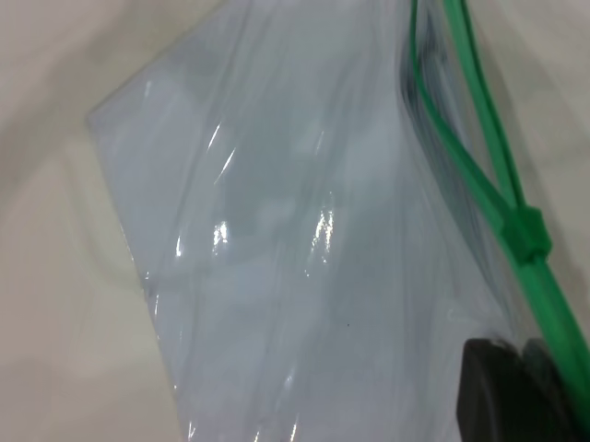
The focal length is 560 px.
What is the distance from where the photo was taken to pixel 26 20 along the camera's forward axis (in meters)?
0.444

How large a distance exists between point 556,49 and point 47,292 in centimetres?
32.1

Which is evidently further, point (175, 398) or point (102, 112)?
point (102, 112)

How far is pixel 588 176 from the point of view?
231mm

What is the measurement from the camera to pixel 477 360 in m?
0.112

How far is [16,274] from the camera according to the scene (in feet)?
1.258

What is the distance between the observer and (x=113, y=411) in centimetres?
31.9

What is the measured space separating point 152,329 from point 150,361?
0.70 inches

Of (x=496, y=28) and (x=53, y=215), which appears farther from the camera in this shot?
(x=53, y=215)

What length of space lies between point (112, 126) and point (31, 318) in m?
0.135

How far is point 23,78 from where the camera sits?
1.407ft

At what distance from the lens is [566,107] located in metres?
0.241

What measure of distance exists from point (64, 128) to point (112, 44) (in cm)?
6.7

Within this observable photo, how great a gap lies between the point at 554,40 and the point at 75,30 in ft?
1.061

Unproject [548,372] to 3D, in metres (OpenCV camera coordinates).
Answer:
(0.053, 0.030, 0.117)

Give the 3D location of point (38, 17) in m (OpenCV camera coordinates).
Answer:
(-0.195, -0.161, 0.438)

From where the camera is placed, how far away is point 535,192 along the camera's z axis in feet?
0.776

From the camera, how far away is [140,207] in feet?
1.129

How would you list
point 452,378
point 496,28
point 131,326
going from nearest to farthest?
point 452,378
point 496,28
point 131,326

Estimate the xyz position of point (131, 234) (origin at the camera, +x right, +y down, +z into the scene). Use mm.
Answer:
(-97, 5, 344)

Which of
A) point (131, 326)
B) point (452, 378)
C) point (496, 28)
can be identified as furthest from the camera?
point (131, 326)

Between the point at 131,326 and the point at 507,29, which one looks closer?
the point at 507,29

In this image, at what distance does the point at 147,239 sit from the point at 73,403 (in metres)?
0.106
